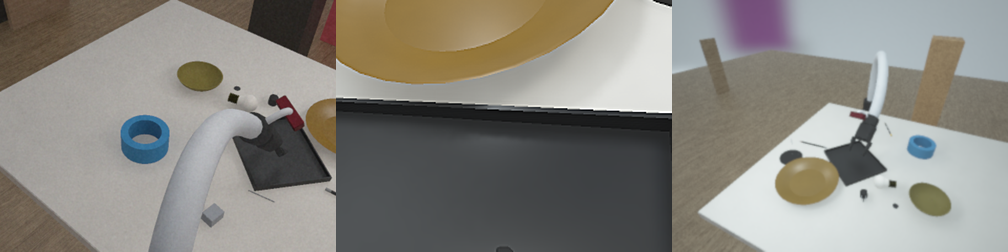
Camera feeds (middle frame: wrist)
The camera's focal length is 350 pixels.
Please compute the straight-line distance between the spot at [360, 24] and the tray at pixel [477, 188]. Roughly 16.3 cm
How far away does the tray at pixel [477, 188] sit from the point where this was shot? Roughly 17.9 cm
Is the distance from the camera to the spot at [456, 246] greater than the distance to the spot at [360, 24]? No
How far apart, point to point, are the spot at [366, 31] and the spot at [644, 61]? Roughly 18.3 cm
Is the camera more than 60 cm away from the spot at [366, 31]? No
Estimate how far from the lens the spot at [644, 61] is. Roughly 22.2 cm
